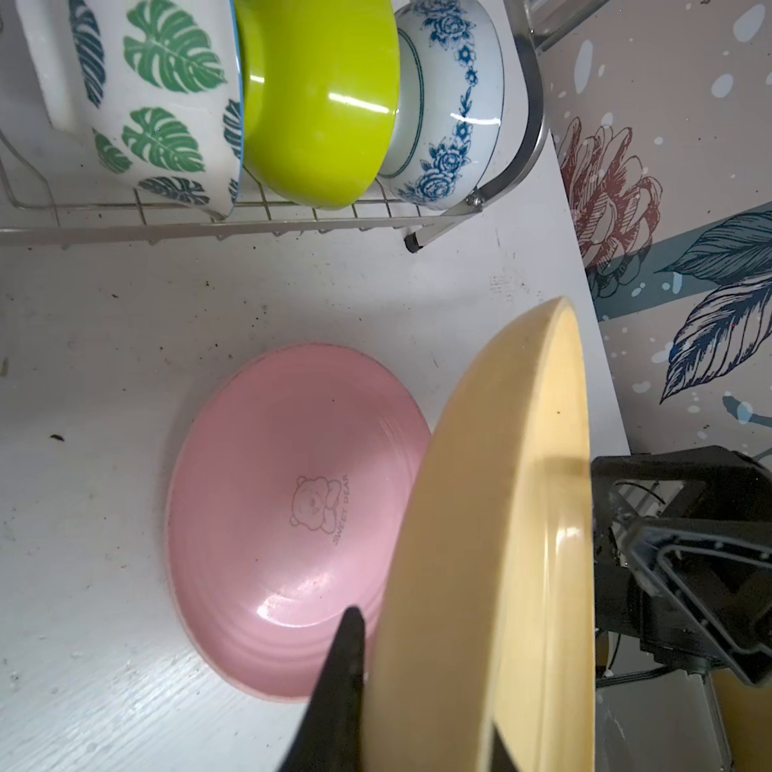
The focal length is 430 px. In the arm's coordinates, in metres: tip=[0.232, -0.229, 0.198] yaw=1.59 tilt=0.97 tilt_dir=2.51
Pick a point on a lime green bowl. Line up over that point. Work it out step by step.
Lime green bowl: pixel (320, 49)
Spot straight below the gripper: (150, 552)
Offset right in the image ≈ 0.007 m
Offset up in the image ≈ 0.197 m
Image right, in the arm's axes = (cos(yaw), sin(yaw)) = (cos(1.59), sin(1.59)) = (-0.019, 1.000)
Image up, in the arm's axes = (-sin(yaw), cos(yaw)) = (-1.000, -0.019)
Move = offset right * image right + offset up * image up = 0.007 * (-0.019, 1.000) + 0.197 * (-1.000, -0.019) = (-0.197, 0.003) m
New position = tip + move = (0.232, -0.229) + (-0.197, 0.003) = (0.035, -0.226) m
Length of the move = sqrt((-0.197)^2 + 0.003^2) = 0.197 m
Lined up to begin with (within 0.02 m)? 0.197 >= 0.02, so no
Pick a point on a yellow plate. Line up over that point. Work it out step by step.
Yellow plate: pixel (482, 644)
Spot straight below the gripper: (150, 552)
Offset right in the image ≈ -0.018 m, ignoring height (the point only appears right of the landing spot because of the viewpoint)
Offset up in the image ≈ 0.007 m, ignoring height (the point only appears below the landing spot because of the viewpoint)
Image right, in the arm's axes = (cos(yaw), sin(yaw)) = (cos(1.59), sin(1.59)) = (-0.019, 1.000)
Image up, in the arm's axes = (-sin(yaw), cos(yaw)) = (-1.000, -0.019)
Move = offset right * image right + offset up * image up = -0.018 * (-0.019, 1.000) + 0.007 * (-1.000, -0.019) = (-0.007, -0.018) m
New position = tip + move = (0.232, -0.229) + (-0.007, -0.018) = (0.225, -0.247) m
Length of the move = sqrt((-0.007)^2 + (-0.018)^2) = 0.019 m
Lined up to begin with (within 0.02 m)? 0.019 < 0.02, so yes
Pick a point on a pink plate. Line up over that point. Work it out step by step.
Pink plate: pixel (302, 451)
Spot straight below the gripper: (150, 552)
Offset right in the image ≈ 0.083 m
Offset up in the image ≈ 0.053 m
Image right, in the arm's axes = (cos(yaw), sin(yaw)) = (cos(1.59), sin(1.59)) = (-0.019, 1.000)
Image up, in the arm's axes = (-sin(yaw), cos(yaw)) = (-1.000, -0.019)
Move = offset right * image right + offset up * image up = 0.083 * (-0.019, 1.000) + 0.053 * (-1.000, -0.019) = (-0.055, 0.082) m
New position = tip + move = (0.232, -0.229) + (-0.055, 0.082) = (0.177, -0.147) m
Length of the move = sqrt((-0.055)^2 + 0.082^2) = 0.099 m
Lined up to begin with (within 0.02 m)? 0.099 >= 0.02, so no
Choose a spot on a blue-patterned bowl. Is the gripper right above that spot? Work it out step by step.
Blue-patterned bowl: pixel (448, 116)
Spot straight below the gripper: (150, 552)
Offset right in the image ≈ 0.091 m
Offset up in the image ≈ 0.219 m
Image right, in the arm's axes = (cos(yaw), sin(yaw)) = (cos(1.59), sin(1.59)) = (-0.019, 1.000)
Image up, in the arm's axes = (-sin(yaw), cos(yaw)) = (-1.000, -0.019)
Move = offset right * image right + offset up * image up = 0.091 * (-0.019, 1.000) + 0.219 * (-1.000, -0.019) = (-0.221, 0.087) m
New position = tip + move = (0.232, -0.229) + (-0.221, 0.087) = (0.011, -0.142) m
Length of the move = sqrt((-0.221)^2 + 0.087^2) = 0.238 m
Lined up (within 0.02 m)? 0.238 >= 0.02, so no
